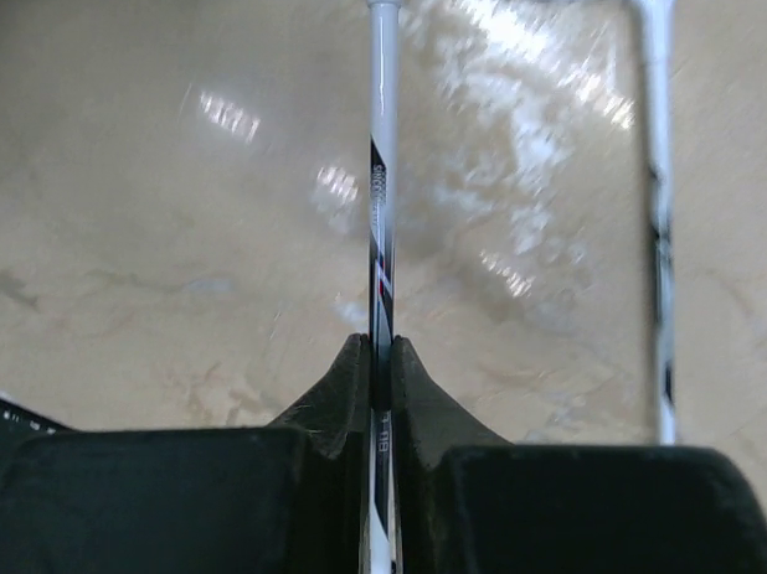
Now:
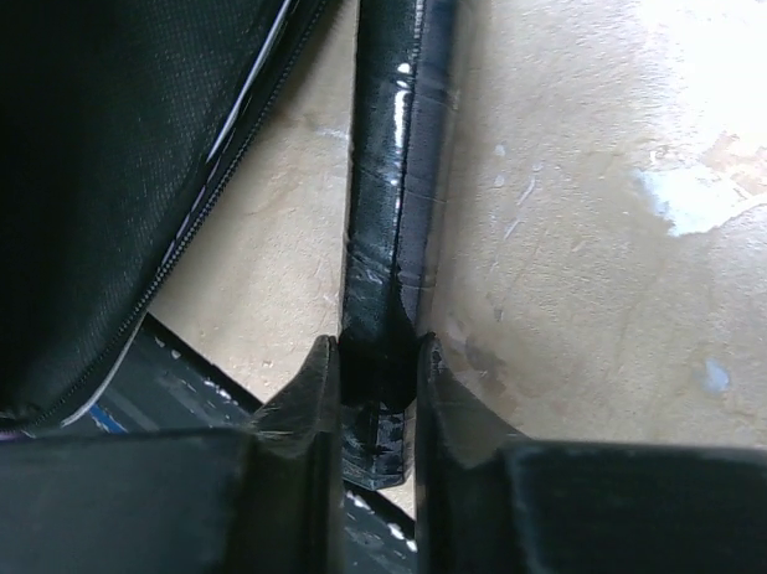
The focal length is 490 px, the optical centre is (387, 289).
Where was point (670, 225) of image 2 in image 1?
[353, 327]
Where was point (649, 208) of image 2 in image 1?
[341, 320]
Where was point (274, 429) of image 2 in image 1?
on the gripper
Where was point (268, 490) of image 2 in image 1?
on the gripper
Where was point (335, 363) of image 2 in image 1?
on the gripper
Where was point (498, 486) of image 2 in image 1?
on the gripper
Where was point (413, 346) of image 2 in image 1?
on the gripper
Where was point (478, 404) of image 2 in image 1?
on the gripper
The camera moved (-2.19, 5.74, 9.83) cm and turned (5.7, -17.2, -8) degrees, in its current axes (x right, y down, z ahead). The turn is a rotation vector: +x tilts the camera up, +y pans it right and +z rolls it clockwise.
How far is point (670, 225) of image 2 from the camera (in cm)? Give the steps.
Match in image 1: (353, 327)
Lens distortion: small
Without the rotation = (353, 327) rotated by (-5.7, 17.2, 8) degrees = (494, 384)
Disparity in x = 494 - 670 = -176 px
Pixels from centre = 494 - 387 = 107 px
Depth = (focal length · move right - pixels from centre · move ahead) / disparity = (490 · (-2.19) - 107 · 9.83) / (-176) = (-1073.1 - 1051.81) / (-176) = -2124.91 / (-176) = 12.1 cm
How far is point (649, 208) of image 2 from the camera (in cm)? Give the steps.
Match in image 1: (341, 320)
Lens distortion: small
Without the rotation = (341, 320) rotated by (-5.7, 17.2, 8) degrees = (482, 374)
Disparity in x = 482 - 649 = -167 px
Pixels from centre = 482 - 387 = 95 px
Depth = (focal length · move right - pixels from centre · move ahead) / disparity = (490 · (-2.19) - 95 · 9.83) / (-167) = (-1073.1 - 933.85) / (-167) = -2006.95 / (-167) = 12.0 cm
